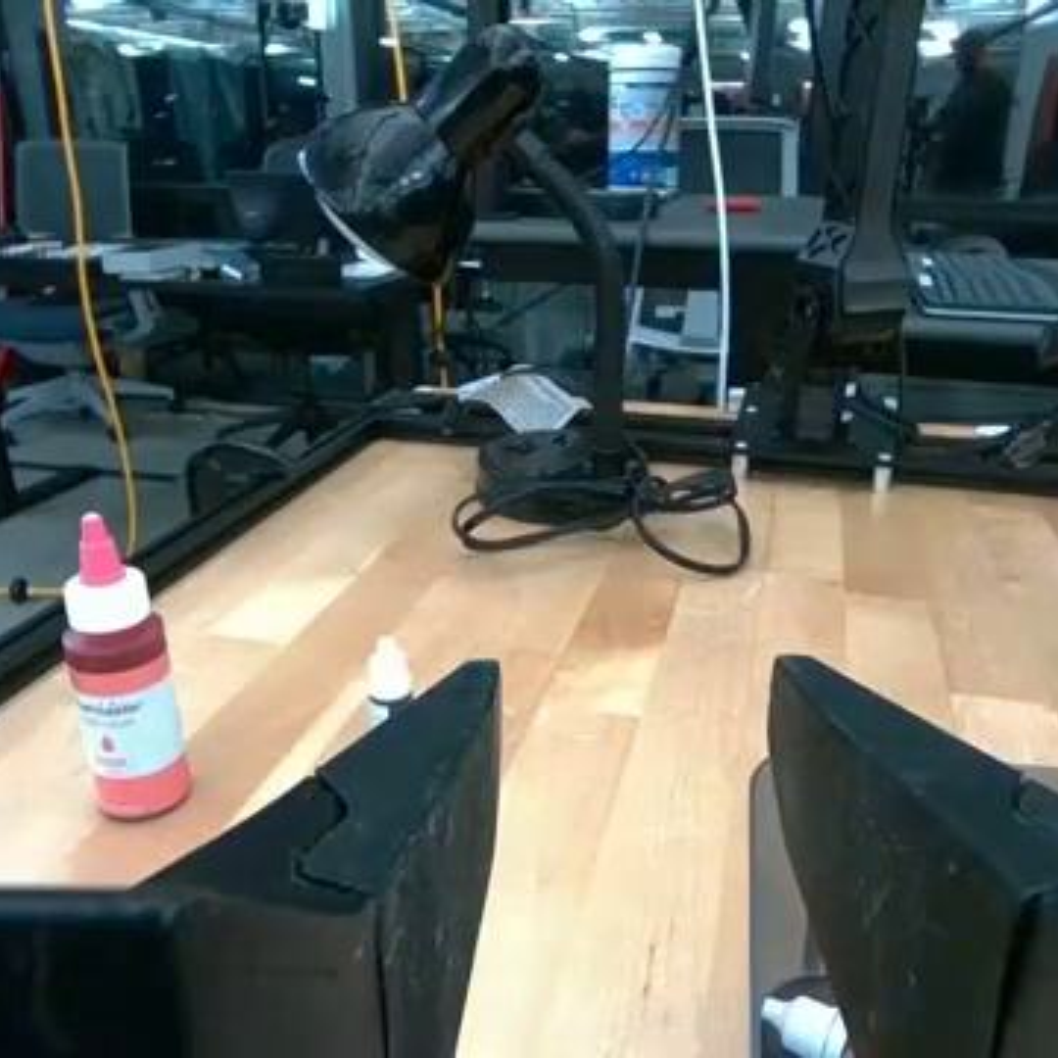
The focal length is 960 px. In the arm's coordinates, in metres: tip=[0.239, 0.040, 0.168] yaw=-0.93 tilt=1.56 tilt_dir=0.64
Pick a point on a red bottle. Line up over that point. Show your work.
Red bottle: at (121, 706)
Where the gripper would land: below the picture
Gap right in the picture ~ -0.167 m
Gap up in the picture ~ 0.206 m
Picture right, in the arm's axes = (cos(yaw), sin(yaw)) = (cos(-0.93), sin(-0.93)) = (0.598, -0.802)
Picture up, in the arm's axes = (-sin(yaw), cos(yaw)) = (0.802, 0.598)
Move = gap right * picture right + gap up * picture up = -0.167 * (0.598, -0.802) + 0.206 * (0.802, 0.598) = (0.065, 0.257) m
Goal = tip + move = (0.239, 0.040) + (0.065, 0.257) = (0.304, 0.297) m
Distance to move = sqrt(0.065**2 + 0.257**2) = 0.265 m
Lined up before the move (within 0.02 m)? 0.265 >= 0.02, so no
